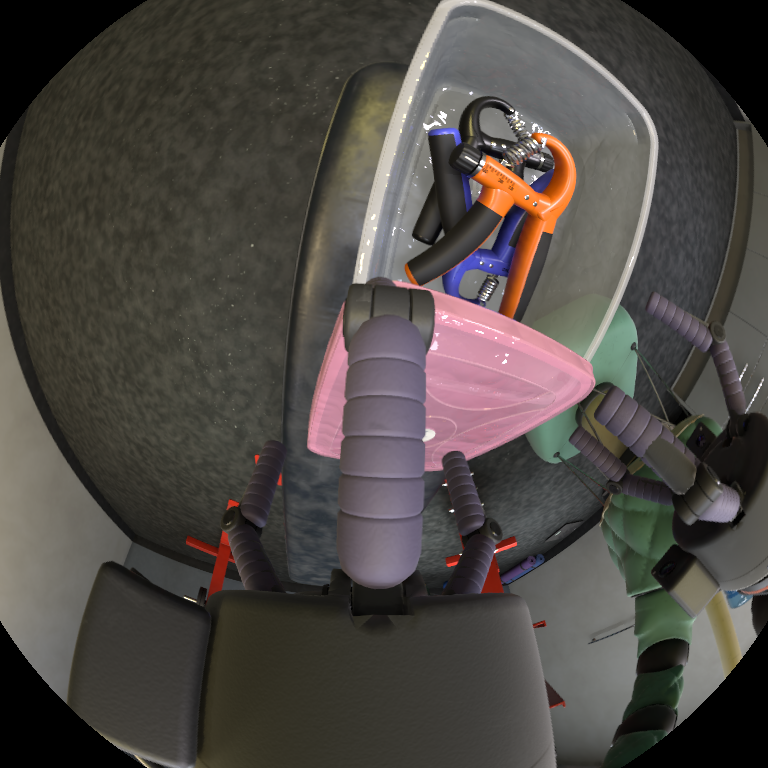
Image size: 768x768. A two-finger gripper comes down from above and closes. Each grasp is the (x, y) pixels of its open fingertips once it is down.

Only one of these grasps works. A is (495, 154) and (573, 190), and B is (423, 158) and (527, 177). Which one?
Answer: B

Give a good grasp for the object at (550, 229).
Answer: [[447, 207], [487, 242]]

